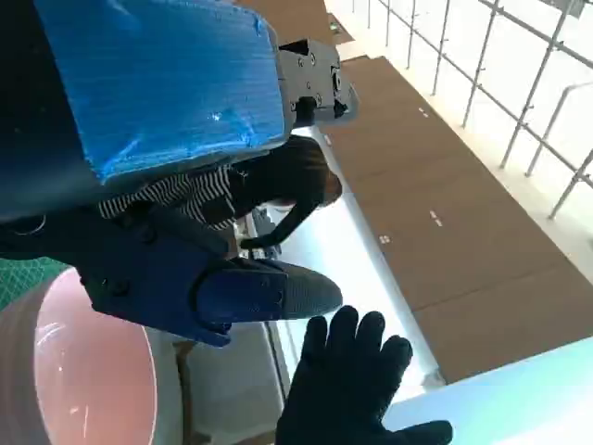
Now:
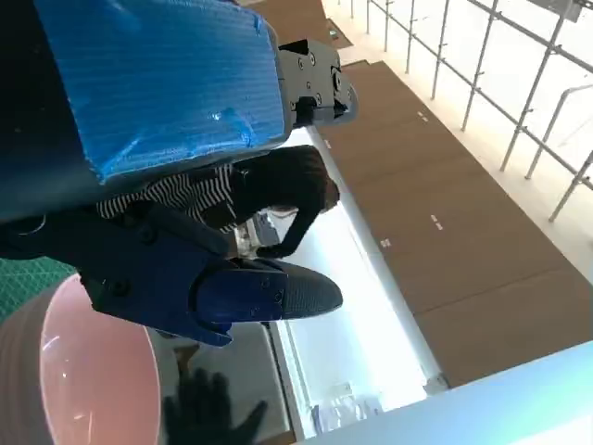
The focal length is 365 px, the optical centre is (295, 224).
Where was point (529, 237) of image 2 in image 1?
[528, 234]
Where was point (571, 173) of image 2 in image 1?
[571, 171]
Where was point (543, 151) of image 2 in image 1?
[543, 148]
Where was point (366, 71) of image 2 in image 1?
[367, 67]
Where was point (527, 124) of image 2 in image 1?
[528, 121]
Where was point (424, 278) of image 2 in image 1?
[423, 274]
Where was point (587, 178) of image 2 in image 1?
[587, 175]
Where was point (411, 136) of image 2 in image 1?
[412, 132]
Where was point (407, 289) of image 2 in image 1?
[405, 285]
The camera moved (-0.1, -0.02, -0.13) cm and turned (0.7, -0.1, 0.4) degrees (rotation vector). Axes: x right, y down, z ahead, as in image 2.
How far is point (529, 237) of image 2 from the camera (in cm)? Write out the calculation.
In image 1: (528, 234)
Lens distortion: small
Without the rotation = (528, 234) rotated by (-0.7, 0.1, -0.4) degrees = (529, 237)
Shift in x = 529 - 529 = 0 px, too small to triangulate
Depth by eye: about 215.2 cm
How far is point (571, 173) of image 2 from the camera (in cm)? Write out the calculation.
In image 1: (571, 171)
Lens distortion: small
Without the rotation = (571, 171) rotated by (-0.7, 0.1, -0.4) degrees = (571, 174)
Shift in y = 174 - 173 = 1 px, too small to triangulate
Depth by eye: about 243.4 cm
